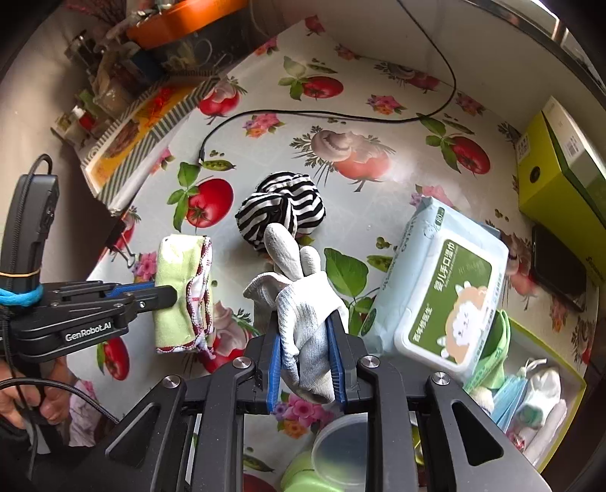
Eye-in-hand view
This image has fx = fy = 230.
range to the grey knit glove @ (303, 299): 11 centimeters
distance camera to point (216, 67): 36 centimeters
depth to the round lid @ (341, 450): 12 centimeters
depth at point (316, 428): 18 centimeters
